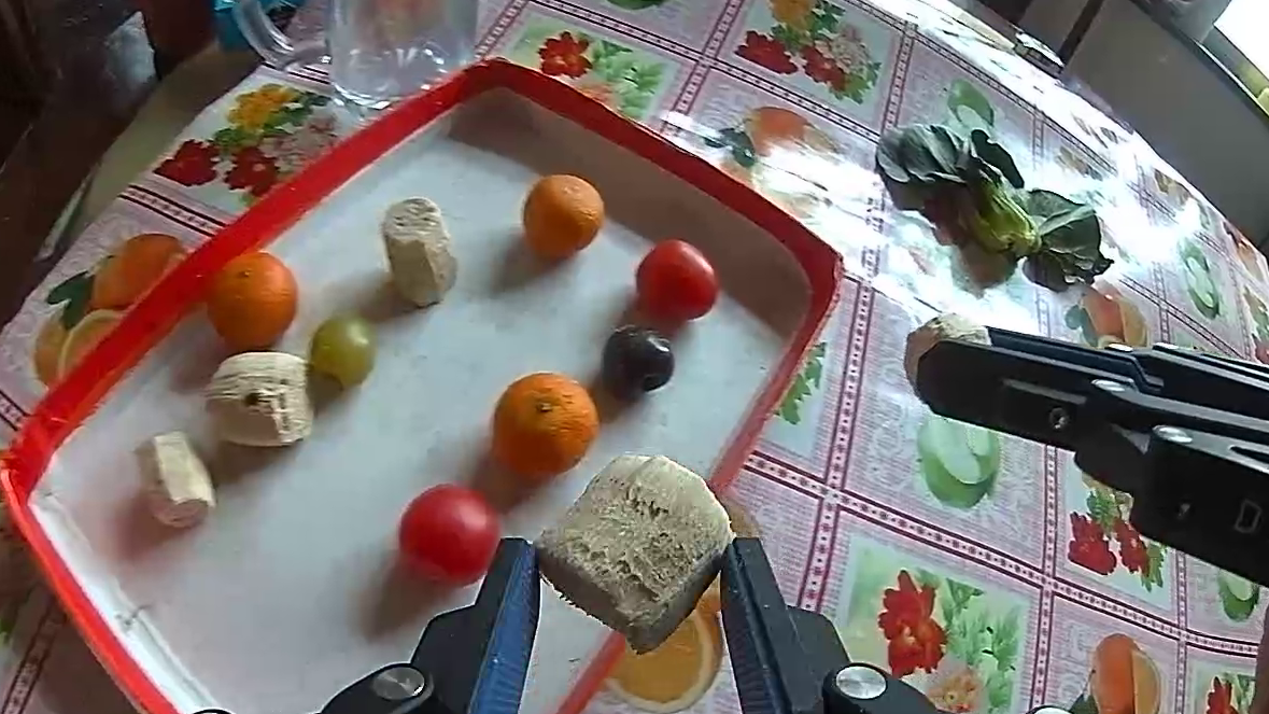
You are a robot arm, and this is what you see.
**If the picture were reflected across its vertical centre line, is the green grape seen at (341,349) then to the right or left of the dark plum?**
Right

**Which of the green grape seen at (341,349) or the rough beige chunk could the wrist camera touch with a shorter straight move?**
The rough beige chunk

**Does the dark plum fail to be nearer the lens than the rough beige chunk?**
Yes

**To get the green grape seen at (341,349) centred in the shot as soon as possible, should the camera turn left or right?**
Left

**Reading the picture downward from its upper edge, which comes last, the green grape seen at (341,349) or the rough beige chunk?**
The rough beige chunk

**After a horizontal flip (left swapped with right), which half of the image would the part of the flowered cloth seen at (938,614) be in, left or right?**
Left

